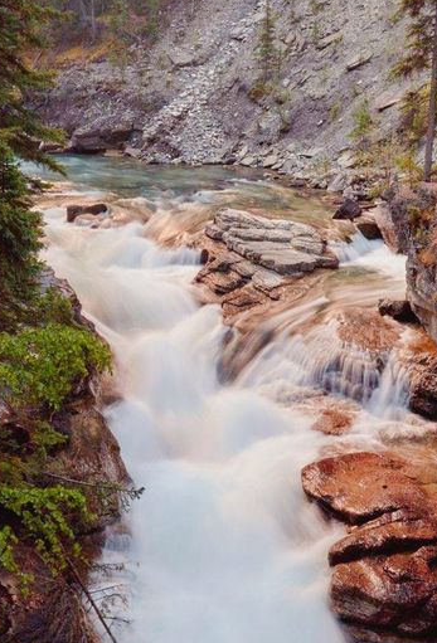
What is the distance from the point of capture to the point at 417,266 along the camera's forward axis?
1291 centimetres

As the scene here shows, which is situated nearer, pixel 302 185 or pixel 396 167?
pixel 396 167

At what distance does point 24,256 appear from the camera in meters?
7.15

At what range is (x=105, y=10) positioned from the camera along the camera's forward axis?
187 feet

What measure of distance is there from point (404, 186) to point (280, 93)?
97.1ft

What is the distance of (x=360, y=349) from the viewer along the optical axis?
44.5 feet

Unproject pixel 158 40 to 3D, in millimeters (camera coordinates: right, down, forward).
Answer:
(-5192, -24549, 53833)

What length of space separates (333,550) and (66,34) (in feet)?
195

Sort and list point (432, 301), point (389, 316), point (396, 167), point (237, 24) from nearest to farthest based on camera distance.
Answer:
point (432, 301) < point (389, 316) < point (396, 167) < point (237, 24)

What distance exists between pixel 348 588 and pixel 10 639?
4492 millimetres

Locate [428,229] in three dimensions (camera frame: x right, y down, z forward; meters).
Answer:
(4.46, -1.94, 12.63)

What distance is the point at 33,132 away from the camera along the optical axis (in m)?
9.92

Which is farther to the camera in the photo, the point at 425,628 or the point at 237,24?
the point at 237,24

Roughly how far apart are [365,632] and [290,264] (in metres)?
12.0

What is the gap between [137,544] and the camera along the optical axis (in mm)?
9368

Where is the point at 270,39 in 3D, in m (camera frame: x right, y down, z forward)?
(3.91, -20.91, 45.30)

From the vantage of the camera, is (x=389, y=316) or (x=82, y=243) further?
(x=82, y=243)

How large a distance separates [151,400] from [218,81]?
41.3 metres

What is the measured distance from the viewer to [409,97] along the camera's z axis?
70.3 ft

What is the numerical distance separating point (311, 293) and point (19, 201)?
11067mm

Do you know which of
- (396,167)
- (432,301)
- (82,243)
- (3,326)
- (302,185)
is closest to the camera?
(3,326)

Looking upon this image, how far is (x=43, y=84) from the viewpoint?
33.4ft

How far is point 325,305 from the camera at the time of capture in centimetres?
1587
